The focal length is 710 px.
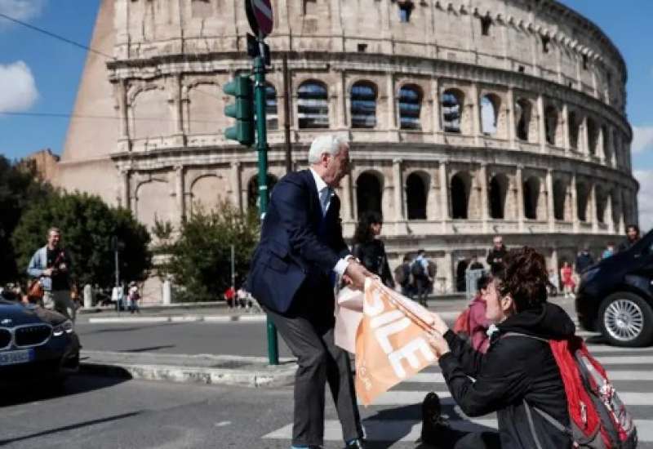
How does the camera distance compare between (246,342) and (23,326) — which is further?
(246,342)

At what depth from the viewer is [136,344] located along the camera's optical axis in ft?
43.2

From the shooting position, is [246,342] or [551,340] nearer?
[551,340]

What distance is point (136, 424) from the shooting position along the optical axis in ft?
18.7

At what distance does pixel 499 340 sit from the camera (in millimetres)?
3092

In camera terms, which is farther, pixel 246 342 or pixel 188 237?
pixel 188 237

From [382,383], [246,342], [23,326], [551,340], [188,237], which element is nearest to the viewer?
[551,340]

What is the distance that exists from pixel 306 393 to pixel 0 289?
343 inches

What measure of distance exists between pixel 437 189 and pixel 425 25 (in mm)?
9664

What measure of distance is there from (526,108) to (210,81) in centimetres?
2054

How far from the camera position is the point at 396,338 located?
3.67 metres

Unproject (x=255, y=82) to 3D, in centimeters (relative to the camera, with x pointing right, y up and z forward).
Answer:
(-83, 167, 830)

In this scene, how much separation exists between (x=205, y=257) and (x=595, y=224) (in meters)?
28.6

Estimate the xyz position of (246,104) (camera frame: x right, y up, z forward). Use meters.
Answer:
(-0.94, 1.39, 8.24)

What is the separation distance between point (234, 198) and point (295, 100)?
6417 millimetres

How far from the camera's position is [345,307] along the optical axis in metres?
4.37

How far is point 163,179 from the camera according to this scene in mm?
39438

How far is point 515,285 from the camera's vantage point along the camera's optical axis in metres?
3.09

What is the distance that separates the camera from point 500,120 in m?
43.8

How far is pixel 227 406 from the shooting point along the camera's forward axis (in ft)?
20.6

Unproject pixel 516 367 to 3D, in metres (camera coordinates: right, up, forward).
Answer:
(0.81, -0.61, 3.02)

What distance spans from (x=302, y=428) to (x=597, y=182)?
5017 centimetres

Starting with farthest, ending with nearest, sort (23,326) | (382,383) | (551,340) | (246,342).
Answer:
(246,342) → (23,326) → (382,383) → (551,340)
